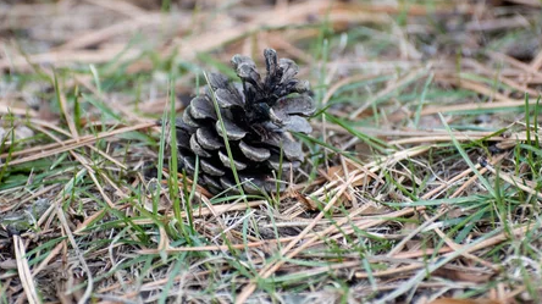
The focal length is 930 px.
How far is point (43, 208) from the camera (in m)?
0.343
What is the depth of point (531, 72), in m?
0.411
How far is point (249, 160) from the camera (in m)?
0.353
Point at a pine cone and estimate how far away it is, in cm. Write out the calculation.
Pixel: (245, 127)
Opposite edges: (198, 180), (298, 68)
Apparent size = √((298 − 198)² + (180 − 68)²) = 150 px
Physical size ≈ 5.6 cm
Depth = focal length × physical size ÷ apparent size = 930 × 5.6 ÷ 150 = 34.7 cm
